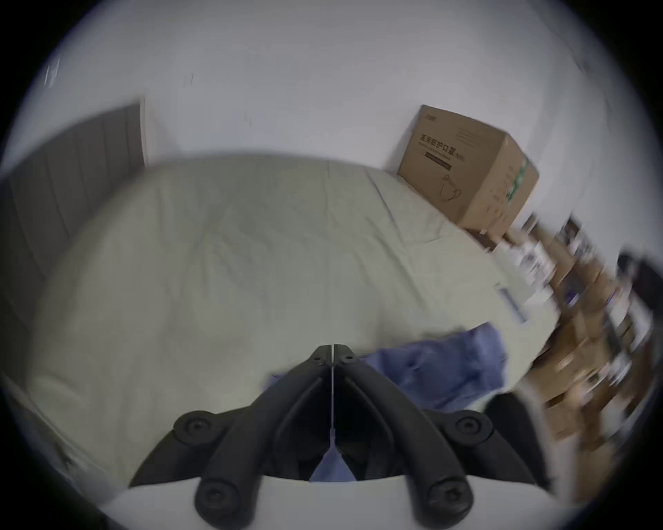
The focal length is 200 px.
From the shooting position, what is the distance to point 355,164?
3.441ft

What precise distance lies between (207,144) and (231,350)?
3.340ft

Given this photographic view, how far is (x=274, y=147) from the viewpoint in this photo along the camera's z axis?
86.9cm

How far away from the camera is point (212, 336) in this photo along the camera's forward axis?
23.9 centimetres

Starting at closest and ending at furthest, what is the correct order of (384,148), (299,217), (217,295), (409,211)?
1. (217,295)
2. (299,217)
3. (409,211)
4. (384,148)

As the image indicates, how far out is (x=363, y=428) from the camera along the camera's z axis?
0.208 ft

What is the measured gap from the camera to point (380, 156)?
1037 millimetres

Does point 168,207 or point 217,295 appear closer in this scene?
point 217,295

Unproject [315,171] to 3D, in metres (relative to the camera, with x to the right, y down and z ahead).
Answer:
(-0.071, -0.418, 0.805)

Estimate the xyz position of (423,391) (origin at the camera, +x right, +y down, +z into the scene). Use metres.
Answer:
(0.130, 0.179, 0.224)

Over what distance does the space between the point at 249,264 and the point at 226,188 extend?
36.7 centimetres

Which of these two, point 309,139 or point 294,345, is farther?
point 309,139

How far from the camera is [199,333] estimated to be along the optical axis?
236mm

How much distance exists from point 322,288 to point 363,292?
7.7cm

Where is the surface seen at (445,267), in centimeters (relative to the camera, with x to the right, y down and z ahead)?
(31.5, 0.5, 48.9)

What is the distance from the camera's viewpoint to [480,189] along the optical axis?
62.6cm

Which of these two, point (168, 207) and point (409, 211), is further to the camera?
point (409, 211)

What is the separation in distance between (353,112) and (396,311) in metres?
1.004

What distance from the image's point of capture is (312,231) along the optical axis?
0.466 metres

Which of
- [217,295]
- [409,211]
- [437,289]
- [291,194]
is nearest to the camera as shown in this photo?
[217,295]

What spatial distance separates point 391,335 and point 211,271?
0.337m

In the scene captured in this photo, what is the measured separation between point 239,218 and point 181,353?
1.122 feet

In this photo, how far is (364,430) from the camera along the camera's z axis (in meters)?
0.062
